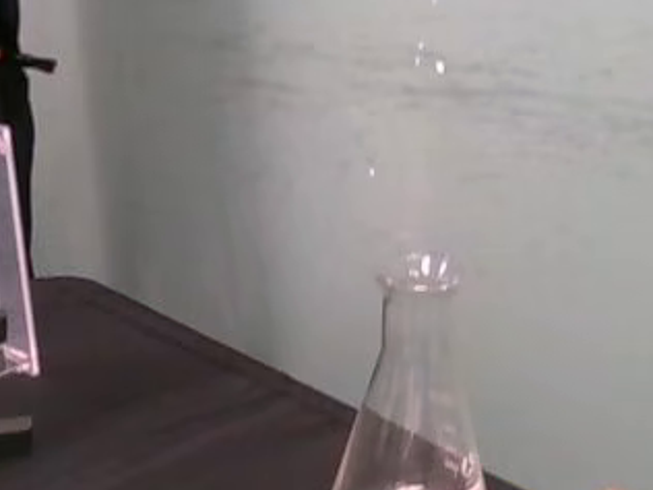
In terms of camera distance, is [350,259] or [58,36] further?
[58,36]

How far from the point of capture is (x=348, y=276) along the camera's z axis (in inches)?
38.00

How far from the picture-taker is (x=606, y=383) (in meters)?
0.75

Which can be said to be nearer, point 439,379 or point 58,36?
point 439,379

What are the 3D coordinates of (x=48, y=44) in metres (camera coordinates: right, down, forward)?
(-0.473, -0.342, 1.358)

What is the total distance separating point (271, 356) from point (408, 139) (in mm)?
397

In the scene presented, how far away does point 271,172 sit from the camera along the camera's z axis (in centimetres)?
102.2

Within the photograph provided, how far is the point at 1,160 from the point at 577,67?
0.47 m

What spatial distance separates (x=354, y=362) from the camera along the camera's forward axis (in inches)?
39.21

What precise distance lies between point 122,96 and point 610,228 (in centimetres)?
77.8

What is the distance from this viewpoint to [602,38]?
0.69 meters

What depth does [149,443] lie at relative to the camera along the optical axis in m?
0.52

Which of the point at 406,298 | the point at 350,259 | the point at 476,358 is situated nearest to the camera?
the point at 406,298

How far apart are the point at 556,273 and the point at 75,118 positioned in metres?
0.90

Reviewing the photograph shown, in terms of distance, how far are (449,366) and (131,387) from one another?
288 millimetres

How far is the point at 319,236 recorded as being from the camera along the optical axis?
0.99 metres

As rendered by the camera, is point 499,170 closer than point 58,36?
Yes

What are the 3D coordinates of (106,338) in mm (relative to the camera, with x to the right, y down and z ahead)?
(-189, 80, 681)

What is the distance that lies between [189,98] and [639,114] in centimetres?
61.5

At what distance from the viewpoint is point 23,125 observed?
119.3cm

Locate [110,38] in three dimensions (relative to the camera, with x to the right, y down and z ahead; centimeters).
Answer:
(-32.7, -31.2, 121.7)

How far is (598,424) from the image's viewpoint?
0.77 metres

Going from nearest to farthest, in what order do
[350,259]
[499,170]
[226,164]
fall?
[499,170] → [350,259] → [226,164]
